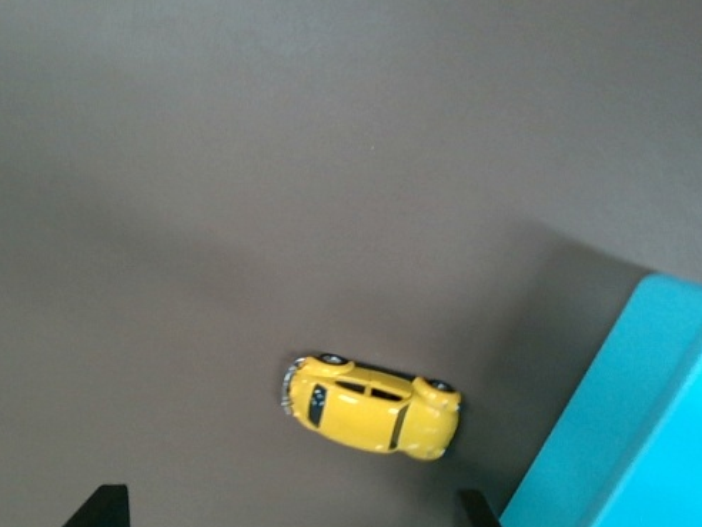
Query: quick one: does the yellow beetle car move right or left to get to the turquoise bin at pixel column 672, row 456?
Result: right
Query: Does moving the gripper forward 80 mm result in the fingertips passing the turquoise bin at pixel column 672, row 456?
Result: no
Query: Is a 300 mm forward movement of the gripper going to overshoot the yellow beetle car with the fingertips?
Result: yes
